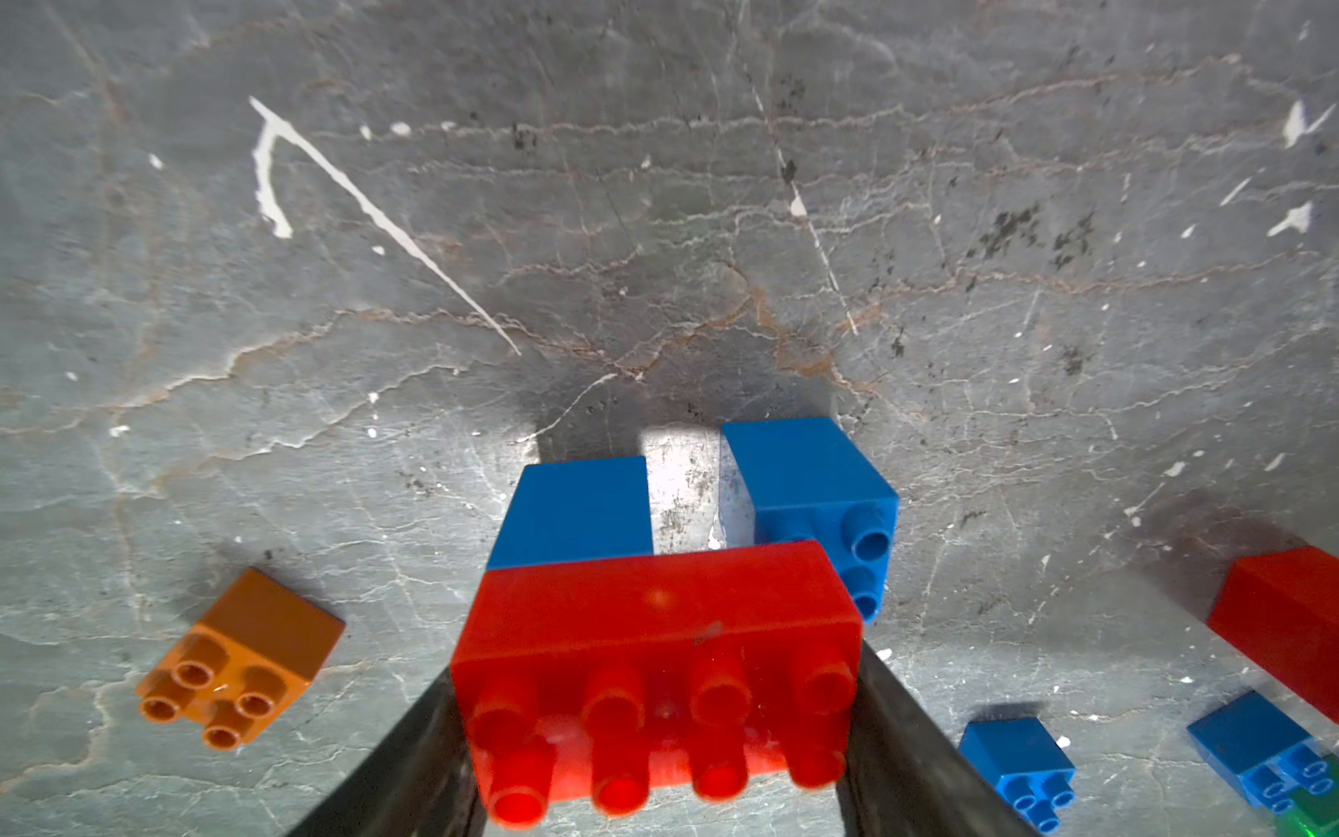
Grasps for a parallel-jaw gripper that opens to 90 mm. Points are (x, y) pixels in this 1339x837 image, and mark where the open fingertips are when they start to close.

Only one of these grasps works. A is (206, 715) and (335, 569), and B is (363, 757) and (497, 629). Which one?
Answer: A

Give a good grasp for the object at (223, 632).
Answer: [[155, 651], [362, 644]]

